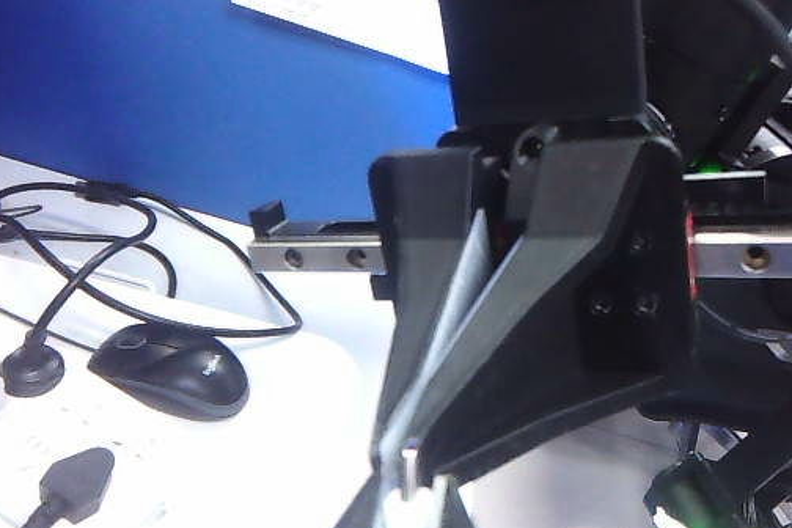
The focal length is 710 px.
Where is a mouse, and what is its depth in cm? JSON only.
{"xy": [178, 371], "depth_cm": 49.2}
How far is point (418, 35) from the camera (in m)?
0.653
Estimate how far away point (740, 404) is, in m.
1.283
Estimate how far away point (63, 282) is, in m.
0.566
